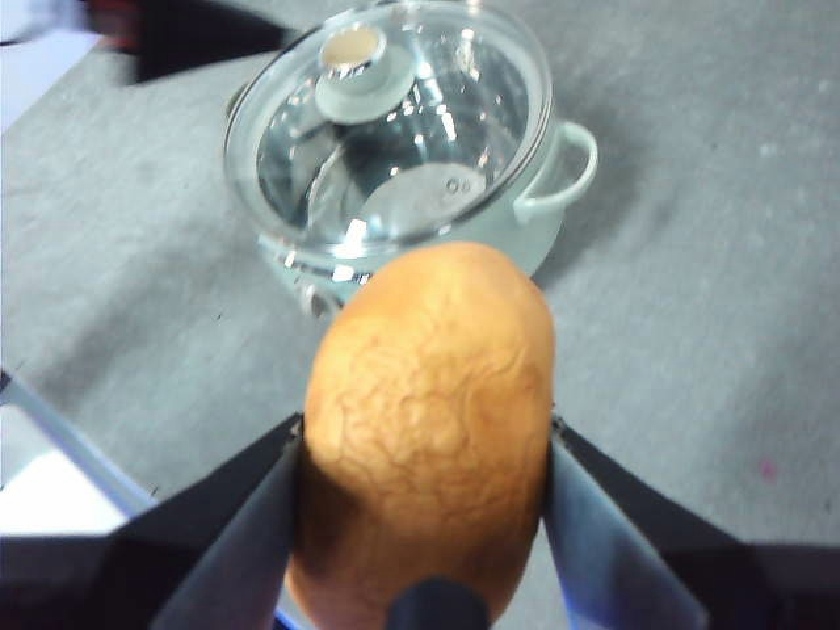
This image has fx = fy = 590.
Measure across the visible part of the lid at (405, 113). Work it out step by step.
True span: about 23.5 cm
Endpoints: (254, 216), (528, 30)
Span in the image = sqrt((528 - 254)^2 + (216 - 30)^2) = 331 px
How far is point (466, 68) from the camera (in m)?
0.461
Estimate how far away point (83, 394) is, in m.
0.541
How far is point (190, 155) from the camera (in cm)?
66.1
